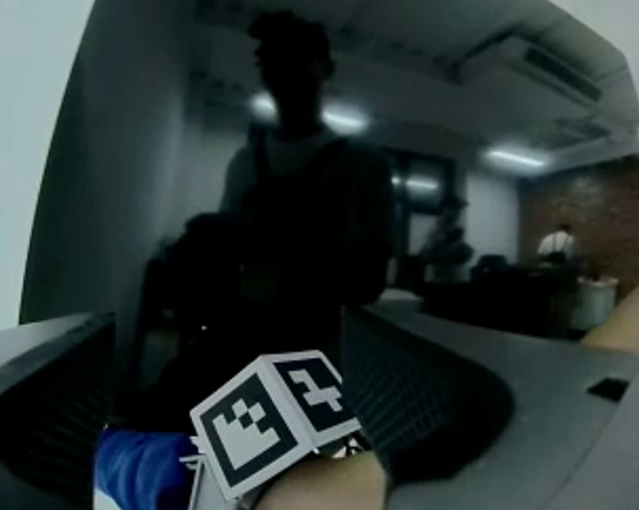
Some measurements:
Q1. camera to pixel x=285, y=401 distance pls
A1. around 18.8 cm

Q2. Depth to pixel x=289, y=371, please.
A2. around 21.0 cm

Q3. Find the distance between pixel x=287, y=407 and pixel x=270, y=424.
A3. around 1.4 cm

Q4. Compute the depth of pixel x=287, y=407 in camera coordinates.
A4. around 18.6 cm

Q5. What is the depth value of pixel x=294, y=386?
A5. around 20.1 cm

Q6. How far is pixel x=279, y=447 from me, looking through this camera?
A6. around 17.7 cm

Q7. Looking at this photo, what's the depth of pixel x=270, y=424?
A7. around 18.4 cm

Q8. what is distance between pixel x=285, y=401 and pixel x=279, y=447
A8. around 2.6 cm

